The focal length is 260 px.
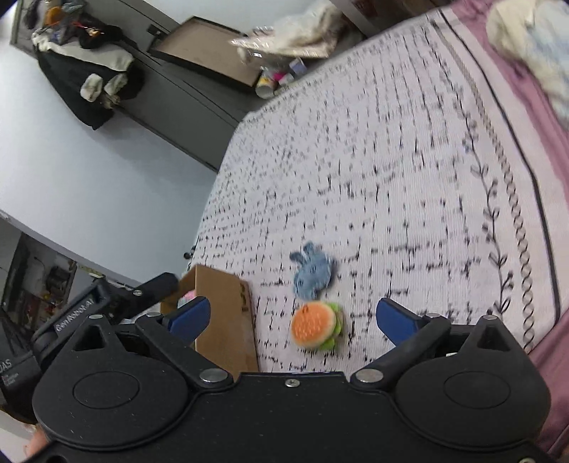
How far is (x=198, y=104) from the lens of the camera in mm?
1292

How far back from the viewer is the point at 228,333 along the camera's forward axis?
1.091 feet

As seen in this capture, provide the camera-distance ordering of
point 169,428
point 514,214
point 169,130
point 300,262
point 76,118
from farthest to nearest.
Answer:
point 169,130 → point 76,118 → point 300,262 → point 514,214 → point 169,428

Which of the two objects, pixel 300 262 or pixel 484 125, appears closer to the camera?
pixel 484 125

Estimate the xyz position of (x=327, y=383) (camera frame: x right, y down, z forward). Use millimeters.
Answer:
(8, 35, 56)

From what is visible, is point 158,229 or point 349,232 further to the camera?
point 158,229

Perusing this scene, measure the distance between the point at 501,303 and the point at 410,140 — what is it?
0.692 feet

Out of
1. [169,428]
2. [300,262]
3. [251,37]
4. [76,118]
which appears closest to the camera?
[169,428]

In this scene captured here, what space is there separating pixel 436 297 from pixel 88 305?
266 mm

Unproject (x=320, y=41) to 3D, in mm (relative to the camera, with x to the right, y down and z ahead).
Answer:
(86, -591, 652)

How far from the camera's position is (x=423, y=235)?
236mm

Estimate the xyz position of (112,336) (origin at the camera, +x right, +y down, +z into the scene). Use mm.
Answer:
(-56, 31, 65)

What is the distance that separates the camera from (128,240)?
129.2 cm

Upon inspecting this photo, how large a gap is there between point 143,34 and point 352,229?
1.364m

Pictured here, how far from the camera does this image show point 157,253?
141.2cm

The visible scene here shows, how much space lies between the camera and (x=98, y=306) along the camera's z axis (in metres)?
0.129

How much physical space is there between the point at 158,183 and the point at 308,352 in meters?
1.540

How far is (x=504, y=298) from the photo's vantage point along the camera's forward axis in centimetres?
16.4

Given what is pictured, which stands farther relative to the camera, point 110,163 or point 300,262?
point 110,163

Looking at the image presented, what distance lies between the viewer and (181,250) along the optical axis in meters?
1.539

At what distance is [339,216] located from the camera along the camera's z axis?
336 millimetres

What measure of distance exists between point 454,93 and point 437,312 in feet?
0.891

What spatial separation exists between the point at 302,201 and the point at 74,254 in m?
1.348
